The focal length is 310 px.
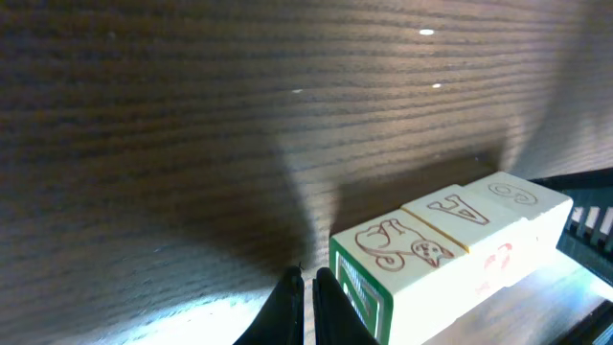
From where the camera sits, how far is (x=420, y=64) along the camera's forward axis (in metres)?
0.092

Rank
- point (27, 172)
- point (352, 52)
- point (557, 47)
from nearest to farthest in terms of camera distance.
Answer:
1. point (27, 172)
2. point (352, 52)
3. point (557, 47)

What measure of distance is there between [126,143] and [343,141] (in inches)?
2.10

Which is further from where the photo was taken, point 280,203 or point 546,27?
point 546,27

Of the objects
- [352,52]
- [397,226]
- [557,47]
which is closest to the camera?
[352,52]

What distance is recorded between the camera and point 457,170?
122mm

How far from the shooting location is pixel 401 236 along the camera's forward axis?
0.319 ft

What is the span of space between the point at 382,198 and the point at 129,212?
75mm

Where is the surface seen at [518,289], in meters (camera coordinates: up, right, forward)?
(-0.083, 0.149, 0.218)

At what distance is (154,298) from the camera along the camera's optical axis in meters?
0.077

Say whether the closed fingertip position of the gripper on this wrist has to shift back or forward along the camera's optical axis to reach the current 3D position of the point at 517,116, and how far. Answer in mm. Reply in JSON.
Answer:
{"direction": "forward", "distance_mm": 35}

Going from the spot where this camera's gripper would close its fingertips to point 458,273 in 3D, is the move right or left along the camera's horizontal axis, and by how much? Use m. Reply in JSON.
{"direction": "right", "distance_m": 0.045}

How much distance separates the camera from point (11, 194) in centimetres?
5.5

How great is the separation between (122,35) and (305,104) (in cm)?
4.0

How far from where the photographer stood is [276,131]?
0.077 metres

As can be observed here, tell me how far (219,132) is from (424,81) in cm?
6.4

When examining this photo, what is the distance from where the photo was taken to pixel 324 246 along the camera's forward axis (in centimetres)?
10.1

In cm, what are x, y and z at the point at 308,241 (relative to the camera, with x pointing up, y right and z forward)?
(-2.1, 0.0, 9.6)

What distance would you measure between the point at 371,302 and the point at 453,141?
0.066 m

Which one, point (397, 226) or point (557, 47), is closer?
point (397, 226)

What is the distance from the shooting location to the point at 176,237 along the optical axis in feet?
0.241

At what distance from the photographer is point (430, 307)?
89 mm

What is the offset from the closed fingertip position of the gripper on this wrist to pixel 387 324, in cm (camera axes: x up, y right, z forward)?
(-0.7, 2.2, -1.3)

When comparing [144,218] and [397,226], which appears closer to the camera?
[144,218]

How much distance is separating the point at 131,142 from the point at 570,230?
17.0 cm

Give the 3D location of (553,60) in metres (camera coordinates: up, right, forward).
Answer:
(0.047, 0.102, 0.128)

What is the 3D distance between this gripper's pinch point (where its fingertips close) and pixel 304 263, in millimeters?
6
